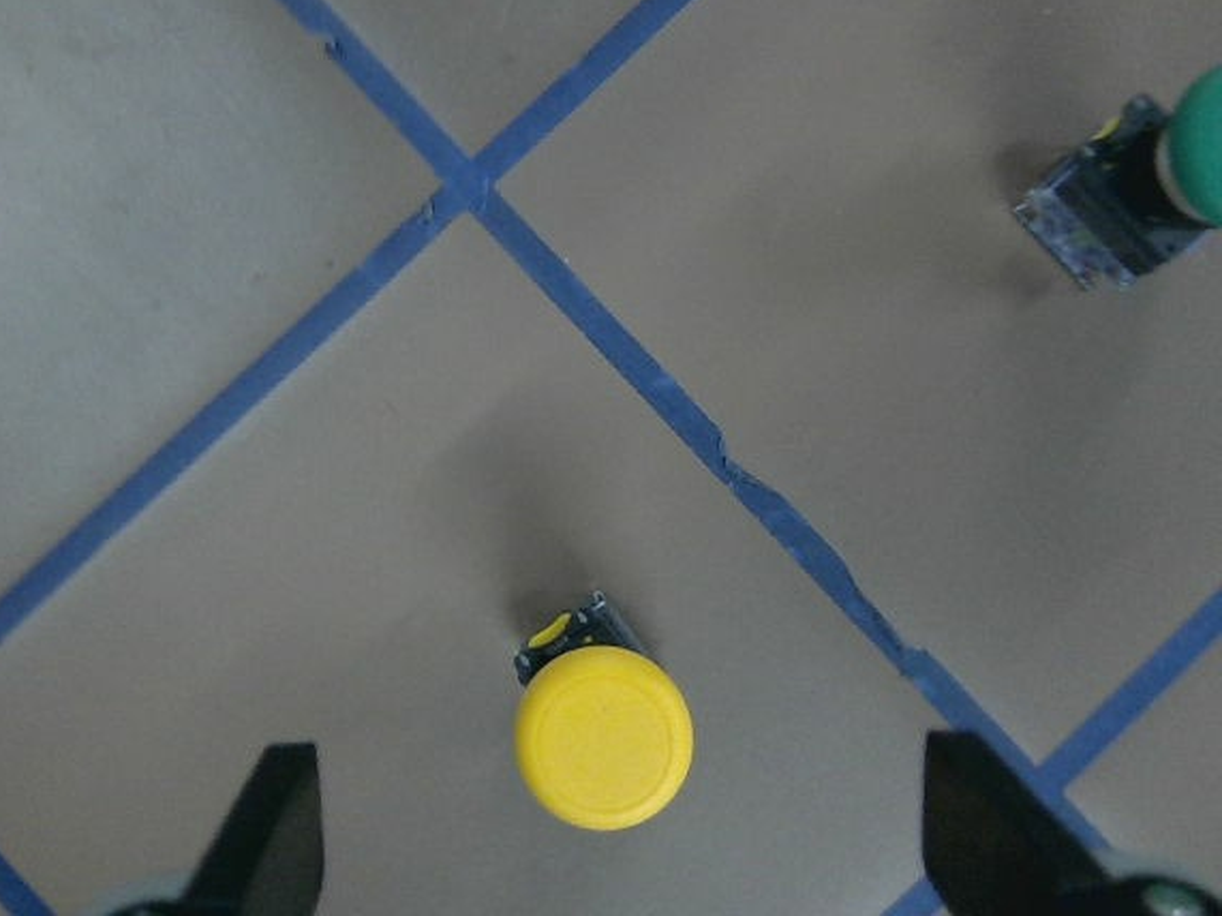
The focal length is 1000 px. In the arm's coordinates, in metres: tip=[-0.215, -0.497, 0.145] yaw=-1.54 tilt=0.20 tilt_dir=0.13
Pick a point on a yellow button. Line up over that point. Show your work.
Yellow button: at (602, 741)
Spot straight below the gripper: (600, 672)
Offset right in the image ≈ 0.001 m
Offset up in the image ≈ -0.016 m
Image right, in the arm's axes = (cos(yaw), sin(yaw)) = (cos(-1.54), sin(-1.54)) = (0.031, -1.000)
Image up, in the arm's axes = (-sin(yaw), cos(yaw)) = (1.000, 0.031)
Move = offset right * image right + offset up * image up = 0.001 * (0.031, -1.000) + (-0.016) * (1.000, 0.031) = (-0.016, -0.001) m
Goal = tip + move = (-0.215, -0.497) + (-0.016, -0.001) = (-0.231, -0.498) m
Distance to move = sqrt((-0.016)^2 + (-0.001)^2) = 0.016 m
Lined up before moving (within 0.02 m)? 0.016 < 0.02, so yes
